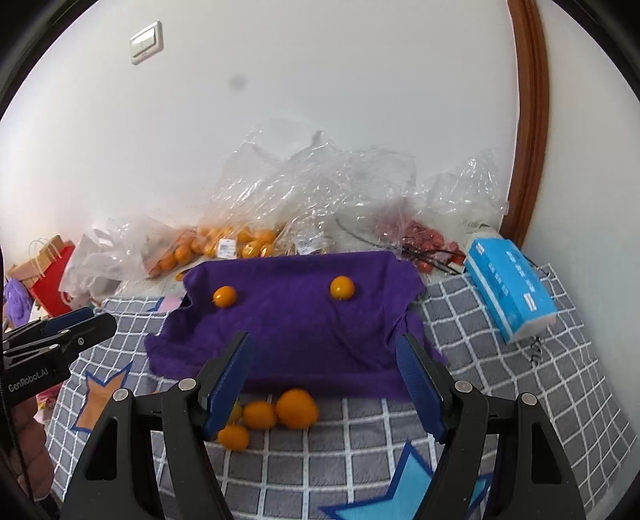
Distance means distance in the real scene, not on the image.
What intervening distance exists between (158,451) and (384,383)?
279 millimetres

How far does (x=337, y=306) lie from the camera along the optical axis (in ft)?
1.118

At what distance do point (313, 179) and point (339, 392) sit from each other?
0.993 ft

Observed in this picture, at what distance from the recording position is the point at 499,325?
0.265 meters

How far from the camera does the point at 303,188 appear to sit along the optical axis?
391mm

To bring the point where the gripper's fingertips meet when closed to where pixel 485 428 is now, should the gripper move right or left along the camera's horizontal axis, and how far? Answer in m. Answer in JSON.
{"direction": "right", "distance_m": 0.046}

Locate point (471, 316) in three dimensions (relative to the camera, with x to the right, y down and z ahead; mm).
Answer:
(200, 61, 289)

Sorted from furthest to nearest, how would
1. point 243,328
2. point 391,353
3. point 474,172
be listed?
point 474,172
point 243,328
point 391,353

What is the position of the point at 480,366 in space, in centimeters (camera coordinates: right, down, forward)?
(18.5, 11.1, 23.5)

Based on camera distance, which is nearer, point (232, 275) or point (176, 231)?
point (232, 275)

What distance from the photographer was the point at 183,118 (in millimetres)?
366

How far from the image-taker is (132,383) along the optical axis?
25.1 centimetres

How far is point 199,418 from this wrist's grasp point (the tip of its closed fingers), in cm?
8.1

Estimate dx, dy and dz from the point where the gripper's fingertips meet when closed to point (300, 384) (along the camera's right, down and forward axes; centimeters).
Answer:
(-2.6, 7.9, 10.5)

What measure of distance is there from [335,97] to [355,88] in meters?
0.041

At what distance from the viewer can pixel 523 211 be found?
1.410ft

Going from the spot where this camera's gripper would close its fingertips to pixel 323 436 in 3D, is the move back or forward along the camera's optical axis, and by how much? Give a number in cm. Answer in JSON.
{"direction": "forward", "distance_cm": 8.3}

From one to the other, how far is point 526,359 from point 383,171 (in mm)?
310

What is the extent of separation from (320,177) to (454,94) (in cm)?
32.4

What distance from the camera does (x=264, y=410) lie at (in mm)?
216

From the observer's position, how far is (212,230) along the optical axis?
456mm

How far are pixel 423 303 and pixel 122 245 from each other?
511 mm

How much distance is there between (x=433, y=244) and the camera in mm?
392

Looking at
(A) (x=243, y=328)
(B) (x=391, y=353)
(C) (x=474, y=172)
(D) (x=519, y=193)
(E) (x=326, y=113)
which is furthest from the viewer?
(D) (x=519, y=193)

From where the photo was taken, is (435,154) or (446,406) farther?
(435,154)

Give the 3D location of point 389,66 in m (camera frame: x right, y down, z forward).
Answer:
(0.114, -0.367, 0.314)
